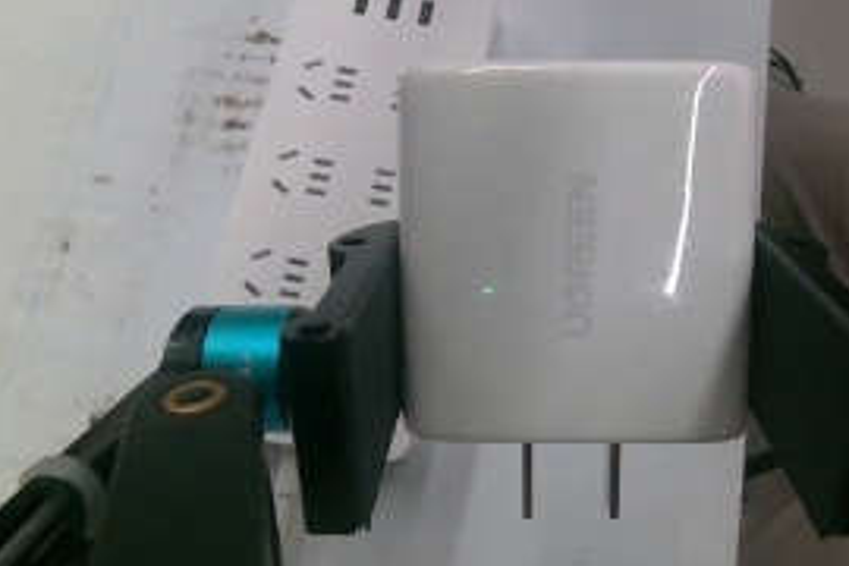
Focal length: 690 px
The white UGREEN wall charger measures 2 inches across.
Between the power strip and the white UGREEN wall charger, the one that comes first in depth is the white UGREEN wall charger.
